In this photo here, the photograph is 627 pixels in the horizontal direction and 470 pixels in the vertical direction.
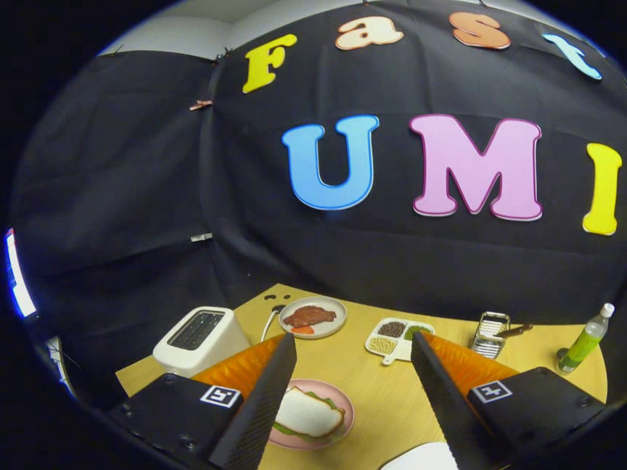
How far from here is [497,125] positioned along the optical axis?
0.38 meters

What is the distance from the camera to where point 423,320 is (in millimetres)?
558

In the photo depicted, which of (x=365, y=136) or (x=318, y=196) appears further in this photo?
(x=318, y=196)

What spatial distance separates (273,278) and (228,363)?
906 millimetres

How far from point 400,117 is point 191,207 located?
0.94m

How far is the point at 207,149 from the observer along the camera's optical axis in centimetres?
99.5

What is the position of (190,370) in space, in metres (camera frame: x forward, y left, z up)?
(0.288, 0.215, -0.243)

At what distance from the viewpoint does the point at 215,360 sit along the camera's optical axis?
1.132ft

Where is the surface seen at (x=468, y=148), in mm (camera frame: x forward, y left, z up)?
(445, -357, 247)

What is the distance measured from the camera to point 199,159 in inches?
39.29

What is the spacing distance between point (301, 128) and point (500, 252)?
714 mm

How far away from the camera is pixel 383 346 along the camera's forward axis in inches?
18.76

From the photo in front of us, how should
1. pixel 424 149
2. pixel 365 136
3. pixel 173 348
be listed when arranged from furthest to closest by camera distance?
pixel 365 136 > pixel 424 149 > pixel 173 348

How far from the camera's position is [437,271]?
0.57 metres

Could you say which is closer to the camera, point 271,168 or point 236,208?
point 271,168

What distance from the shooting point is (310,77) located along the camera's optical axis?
64.0 centimetres

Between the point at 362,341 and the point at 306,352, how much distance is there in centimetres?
14.3
